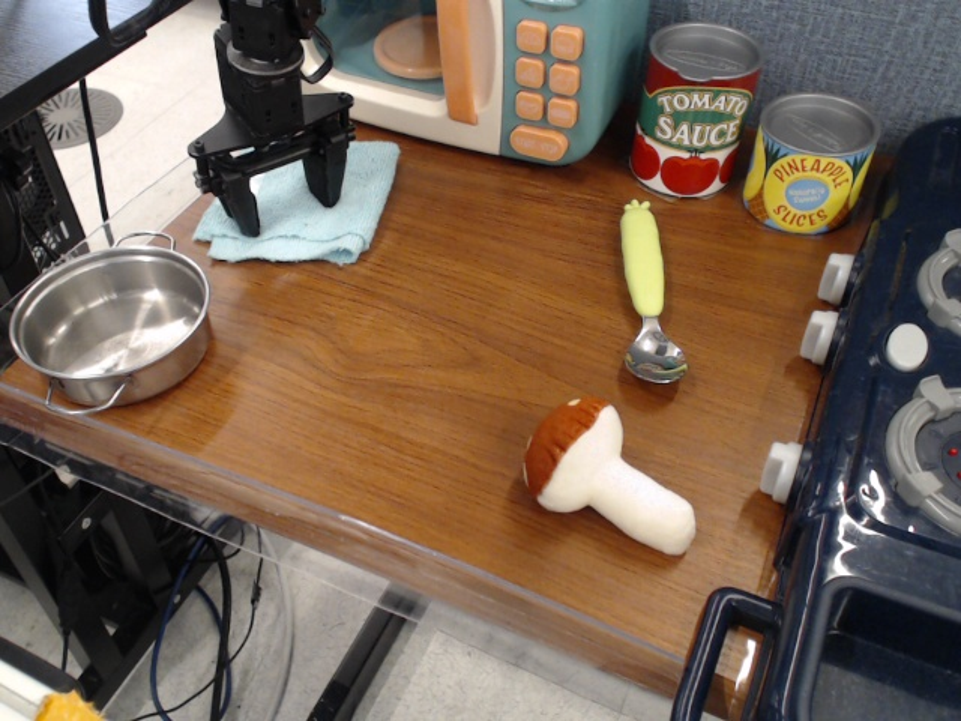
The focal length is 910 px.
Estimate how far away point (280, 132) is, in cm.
51.4
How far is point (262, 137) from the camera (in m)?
0.51
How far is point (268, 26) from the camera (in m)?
0.46
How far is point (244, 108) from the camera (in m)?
0.51
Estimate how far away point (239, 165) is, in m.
0.52
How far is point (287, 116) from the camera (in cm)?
51.0
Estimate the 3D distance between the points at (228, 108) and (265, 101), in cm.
4.2
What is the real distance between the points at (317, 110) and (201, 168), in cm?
7.5
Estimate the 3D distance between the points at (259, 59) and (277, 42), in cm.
1.6
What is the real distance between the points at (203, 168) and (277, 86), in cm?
6.3
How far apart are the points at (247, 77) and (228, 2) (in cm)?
4.0
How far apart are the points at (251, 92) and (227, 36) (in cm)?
3.5
